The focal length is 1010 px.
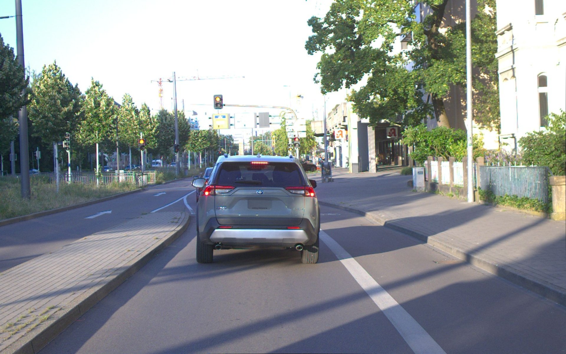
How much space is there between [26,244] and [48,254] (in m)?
2.56

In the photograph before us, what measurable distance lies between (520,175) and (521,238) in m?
7.46

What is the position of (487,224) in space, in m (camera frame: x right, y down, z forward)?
(4.53, 1.12, 22.14)

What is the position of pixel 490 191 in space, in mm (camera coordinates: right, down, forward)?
(6011, 530, 29005)

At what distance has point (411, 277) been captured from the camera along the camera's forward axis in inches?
551

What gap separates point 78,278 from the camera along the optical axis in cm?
1281

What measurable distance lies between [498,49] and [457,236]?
25997 mm

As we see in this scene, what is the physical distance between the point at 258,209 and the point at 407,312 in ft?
13.6

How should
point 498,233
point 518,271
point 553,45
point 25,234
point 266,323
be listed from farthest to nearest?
point 553,45 > point 25,234 > point 498,233 > point 518,271 > point 266,323

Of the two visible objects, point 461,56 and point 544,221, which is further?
point 461,56

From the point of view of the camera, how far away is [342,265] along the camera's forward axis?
1572 cm

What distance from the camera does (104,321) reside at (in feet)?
32.5

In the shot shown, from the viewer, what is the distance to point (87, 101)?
4570cm

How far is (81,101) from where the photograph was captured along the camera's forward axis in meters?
45.2

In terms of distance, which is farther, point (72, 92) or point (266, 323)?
point (72, 92)

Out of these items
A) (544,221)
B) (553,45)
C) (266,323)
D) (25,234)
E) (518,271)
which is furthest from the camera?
(553,45)

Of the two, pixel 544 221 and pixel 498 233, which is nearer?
pixel 498 233

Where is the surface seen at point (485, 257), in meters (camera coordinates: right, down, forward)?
(3.17, 1.30, 15.71)

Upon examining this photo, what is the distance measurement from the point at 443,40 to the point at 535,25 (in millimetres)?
12261

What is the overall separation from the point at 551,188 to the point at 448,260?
677 cm

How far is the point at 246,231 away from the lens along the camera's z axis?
1410 centimetres

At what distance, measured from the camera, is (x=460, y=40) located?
46.1 meters

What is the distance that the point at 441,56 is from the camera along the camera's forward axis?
1802 inches
